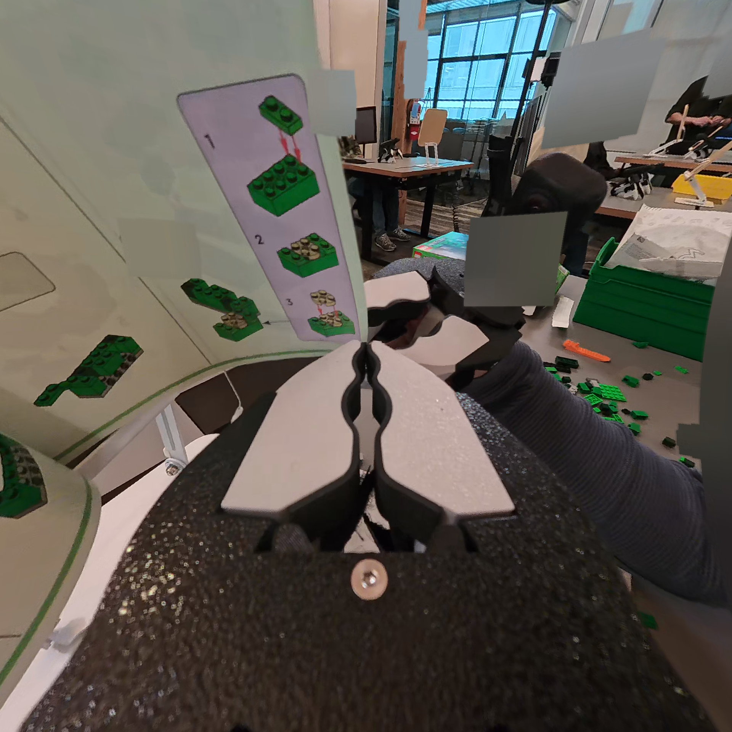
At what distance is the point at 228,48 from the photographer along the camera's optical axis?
3.37 inches

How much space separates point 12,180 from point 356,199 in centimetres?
308.4

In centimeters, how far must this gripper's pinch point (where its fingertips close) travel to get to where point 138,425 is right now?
14.1

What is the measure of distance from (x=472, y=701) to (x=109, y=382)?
181 mm

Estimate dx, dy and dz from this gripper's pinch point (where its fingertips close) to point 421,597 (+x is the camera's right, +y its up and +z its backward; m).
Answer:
(0.008, -0.045, 0.097)

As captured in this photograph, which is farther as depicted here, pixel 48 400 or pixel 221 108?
pixel 48 400

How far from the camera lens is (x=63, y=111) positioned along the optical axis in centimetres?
9.8

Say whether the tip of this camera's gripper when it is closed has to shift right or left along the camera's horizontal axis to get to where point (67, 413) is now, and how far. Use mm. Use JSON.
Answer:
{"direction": "left", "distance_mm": 139}

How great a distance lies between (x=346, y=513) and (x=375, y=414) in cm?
3.8

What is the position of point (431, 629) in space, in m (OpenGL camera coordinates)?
(0.009, -0.038, -0.044)

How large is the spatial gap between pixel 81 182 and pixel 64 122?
1.9 centimetres

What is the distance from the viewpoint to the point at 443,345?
0.577ft

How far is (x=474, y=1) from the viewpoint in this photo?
16.022 feet

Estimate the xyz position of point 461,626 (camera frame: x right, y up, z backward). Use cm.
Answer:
(1.4, -3.8, -4.5)

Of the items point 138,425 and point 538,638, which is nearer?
point 538,638

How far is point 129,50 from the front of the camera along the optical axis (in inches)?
3.38

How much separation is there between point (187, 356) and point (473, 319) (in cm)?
17.5

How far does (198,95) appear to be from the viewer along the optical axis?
0.09 m

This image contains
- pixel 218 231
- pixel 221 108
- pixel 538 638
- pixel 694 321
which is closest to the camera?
pixel 538 638

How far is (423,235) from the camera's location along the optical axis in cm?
349.0

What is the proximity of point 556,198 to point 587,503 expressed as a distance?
9.43 inches

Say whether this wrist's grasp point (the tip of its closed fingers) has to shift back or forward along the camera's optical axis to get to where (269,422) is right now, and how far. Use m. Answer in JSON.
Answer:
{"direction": "back", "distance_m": 0.059}

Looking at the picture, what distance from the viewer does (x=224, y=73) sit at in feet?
0.29

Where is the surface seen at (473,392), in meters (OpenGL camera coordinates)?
(0.092, -0.022, -0.263)

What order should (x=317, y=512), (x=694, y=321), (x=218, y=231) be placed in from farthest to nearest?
(x=694, y=321), (x=218, y=231), (x=317, y=512)

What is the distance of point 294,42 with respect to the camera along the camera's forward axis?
83mm

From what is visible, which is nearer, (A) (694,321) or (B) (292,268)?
(B) (292,268)
